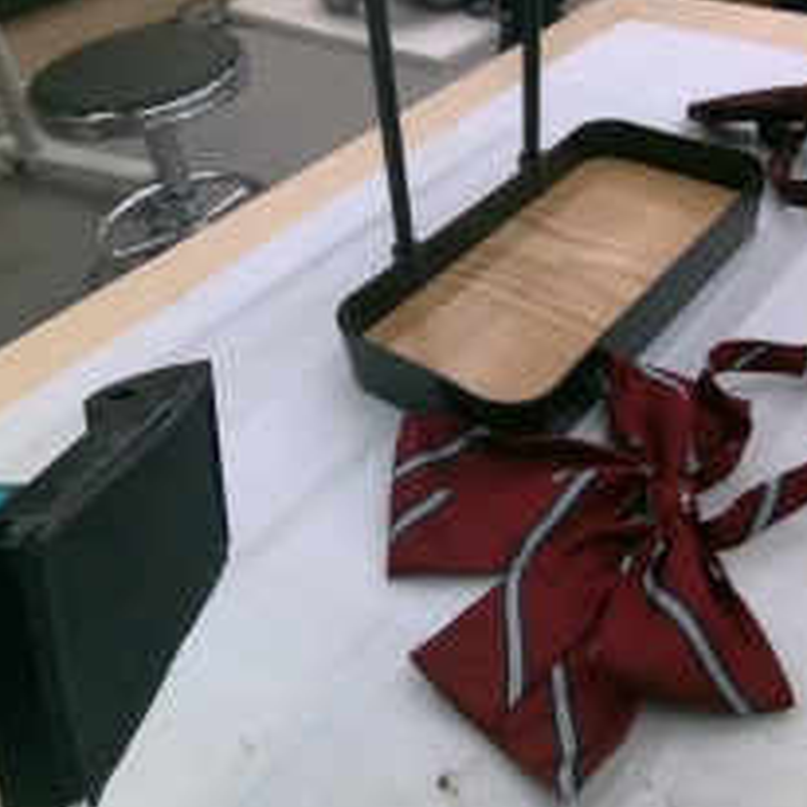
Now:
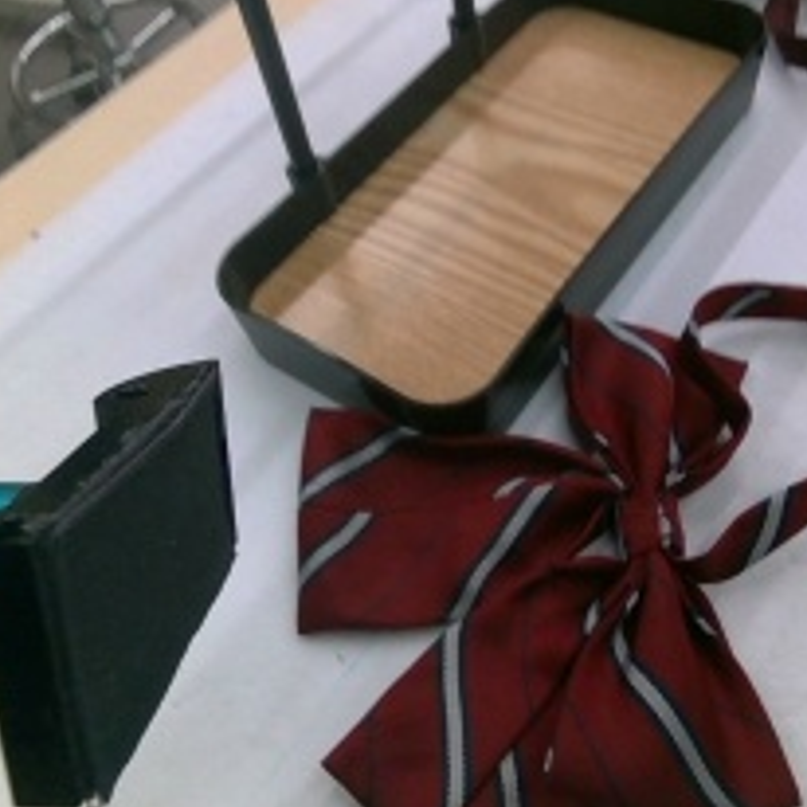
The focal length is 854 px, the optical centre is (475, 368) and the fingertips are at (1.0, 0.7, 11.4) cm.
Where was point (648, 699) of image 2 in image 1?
[673, 613]
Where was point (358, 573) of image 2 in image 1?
[438, 533]
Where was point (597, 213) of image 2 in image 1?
[630, 293]
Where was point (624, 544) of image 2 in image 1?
[652, 511]
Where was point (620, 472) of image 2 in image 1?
[650, 462]
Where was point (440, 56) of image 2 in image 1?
[511, 181]
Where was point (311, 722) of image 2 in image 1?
[396, 639]
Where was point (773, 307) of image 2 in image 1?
[772, 362]
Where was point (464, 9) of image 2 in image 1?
[532, 148]
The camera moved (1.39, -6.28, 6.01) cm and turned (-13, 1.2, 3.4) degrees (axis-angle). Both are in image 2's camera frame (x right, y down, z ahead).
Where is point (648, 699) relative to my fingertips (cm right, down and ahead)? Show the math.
In image 1: (673, 613)
Lens distortion: small
With the camera's turn undone = (673, 613) rotated by (13, -1.2, -3.4) degrees = (655, 401)
Parallax in y = 401 - 699 = -298 px
Pixels from centre = 401 - 368 = 33 px
Depth = (focal length * move down - pixels from centre * move ahead) / parallax = (854 * (-6.28) - 33 * 6.01) / (-298) = (-5363.12 - 198.33) / (-298) = -5561.45 / (-298) = 18.7 cm
Right of the camera = (x - centre x) * depth / focal length = (648 - 475) * 18.7 / 854 = 3.8 cm
Down from the camera = (y - centre y) * depth / focal length = (699 - 368) * 18.7 / 854 = 7.2 cm
Offset = (right, down, depth) - fingertips = (3.8, 7.2, 18.7) - (1.0, 0.7, 11.4) = (2.8, 6.5, 7.3) cm
Would closing now pinch that exact spot? no
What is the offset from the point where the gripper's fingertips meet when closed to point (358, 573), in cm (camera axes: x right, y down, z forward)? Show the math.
In image 1: (438, 533)
Lens distortion: small
With the camera's turn undone = (438, 533) rotated by (13, -1.2, -3.4) degrees = (425, 340)
Parallax in y = 340 - 573 = -233 px
Pixels from centre = 340 - 368 = -28 px
Depth = (focal length * move down - pixels from centre * move ahead) / parallax = (854 * (-6.28) - (-28) * 6.01) / (-233) = (-5363.12 - (-168.28)) / (-233) = -5194.84 / (-233) = 22.3 cm
Right of the camera = (x - centre x) * depth / focal length = (358 - 475) * 22.3 / 854 = -3.1 cm
Down from the camera = (y - centre y) * depth / focal length = (573 - 368) * 22.3 / 854 = 5.4 cm
Offset = (right, down, depth) - fingertips = (-3.1, 5.4, 22.3) - (1.0, 0.7, 11.4) = (-4.1, 4.7, 10.9) cm
Would closing now pinch that exact spot? no
